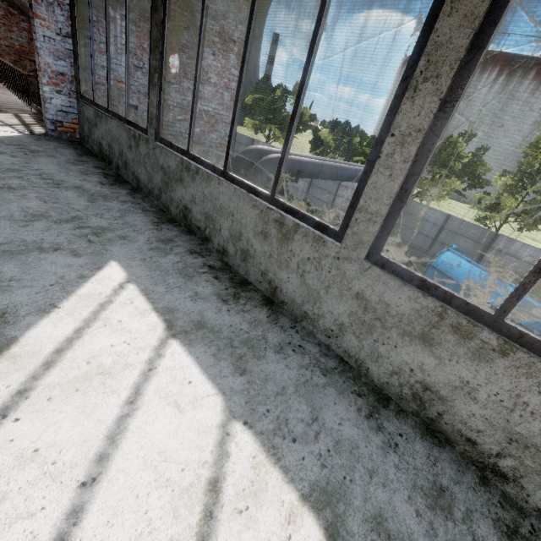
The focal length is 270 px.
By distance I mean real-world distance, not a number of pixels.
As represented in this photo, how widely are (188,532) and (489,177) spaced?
88.6 m

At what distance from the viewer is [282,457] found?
141cm

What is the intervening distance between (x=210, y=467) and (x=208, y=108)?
26.7ft

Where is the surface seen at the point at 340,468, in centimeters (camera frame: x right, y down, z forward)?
(37, 105, 144)

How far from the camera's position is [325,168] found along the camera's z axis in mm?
8648

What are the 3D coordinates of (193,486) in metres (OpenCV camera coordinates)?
(-0.35, 0.96, 1.21)

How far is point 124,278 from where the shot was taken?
2303 millimetres

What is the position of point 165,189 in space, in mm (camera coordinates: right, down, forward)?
(-1410, -1081, 3623)

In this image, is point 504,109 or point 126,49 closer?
point 126,49

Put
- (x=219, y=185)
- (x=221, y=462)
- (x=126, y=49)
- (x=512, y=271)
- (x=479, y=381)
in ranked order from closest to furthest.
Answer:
1. (x=221, y=462)
2. (x=479, y=381)
3. (x=219, y=185)
4. (x=126, y=49)
5. (x=512, y=271)

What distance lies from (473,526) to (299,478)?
36.2 inches

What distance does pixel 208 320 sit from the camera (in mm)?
2129

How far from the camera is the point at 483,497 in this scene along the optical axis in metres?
1.50

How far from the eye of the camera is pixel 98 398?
4.66 ft

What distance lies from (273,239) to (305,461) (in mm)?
1644

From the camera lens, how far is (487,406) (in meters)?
1.55

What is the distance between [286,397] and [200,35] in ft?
10.8

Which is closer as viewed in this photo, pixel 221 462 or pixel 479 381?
pixel 221 462

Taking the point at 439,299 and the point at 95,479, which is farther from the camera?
the point at 439,299

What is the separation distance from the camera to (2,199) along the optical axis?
2.88 metres

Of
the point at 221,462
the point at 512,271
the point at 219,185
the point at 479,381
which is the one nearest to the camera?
the point at 221,462

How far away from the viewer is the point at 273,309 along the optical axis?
247 centimetres

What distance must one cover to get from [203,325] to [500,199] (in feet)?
94.2
